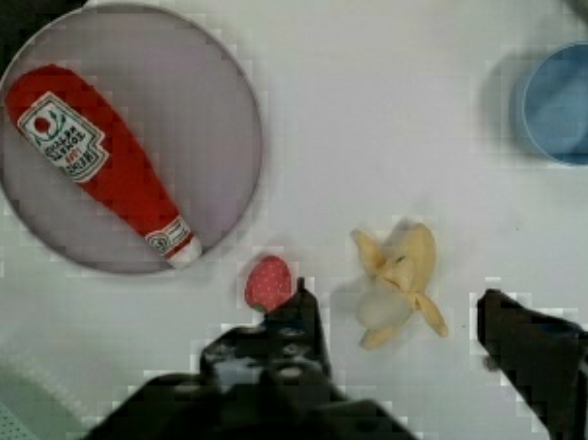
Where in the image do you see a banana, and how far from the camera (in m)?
396,282, 0.559 m
